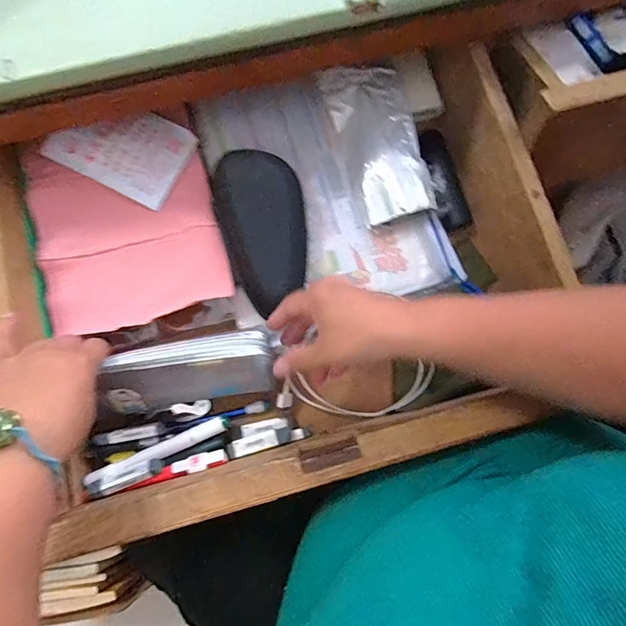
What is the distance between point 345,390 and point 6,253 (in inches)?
13.82

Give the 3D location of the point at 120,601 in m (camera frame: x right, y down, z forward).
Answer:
(-0.284, 0.426, 0.583)

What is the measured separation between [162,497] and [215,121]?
0.40 metres

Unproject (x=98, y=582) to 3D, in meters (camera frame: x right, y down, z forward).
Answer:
(-0.320, 0.401, 0.588)

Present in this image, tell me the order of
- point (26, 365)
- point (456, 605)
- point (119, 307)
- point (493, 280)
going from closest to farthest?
point (456, 605) → point (26, 365) → point (119, 307) → point (493, 280)

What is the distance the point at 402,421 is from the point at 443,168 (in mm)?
285

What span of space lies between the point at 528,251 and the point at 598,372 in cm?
16.8

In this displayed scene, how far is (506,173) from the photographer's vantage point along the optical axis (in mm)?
389

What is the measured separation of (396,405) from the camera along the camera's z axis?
1.370 ft

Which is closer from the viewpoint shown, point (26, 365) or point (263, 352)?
point (26, 365)

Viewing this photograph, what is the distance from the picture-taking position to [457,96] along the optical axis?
436 mm

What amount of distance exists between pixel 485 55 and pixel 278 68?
0.22m

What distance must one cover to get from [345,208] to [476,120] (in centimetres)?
16.3

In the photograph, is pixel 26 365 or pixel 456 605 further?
pixel 26 365

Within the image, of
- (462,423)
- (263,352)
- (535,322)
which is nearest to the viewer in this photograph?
(535,322)

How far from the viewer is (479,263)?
45.5cm

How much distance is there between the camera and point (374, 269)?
1.455ft

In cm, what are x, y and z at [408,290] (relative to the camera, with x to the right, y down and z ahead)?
(10.6, -2.4, 43.7)

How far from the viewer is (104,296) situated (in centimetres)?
40.2

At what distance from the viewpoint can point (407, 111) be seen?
44.4cm

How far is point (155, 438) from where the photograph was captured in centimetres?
40.1

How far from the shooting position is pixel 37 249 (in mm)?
398

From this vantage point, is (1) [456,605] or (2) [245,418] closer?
(1) [456,605]
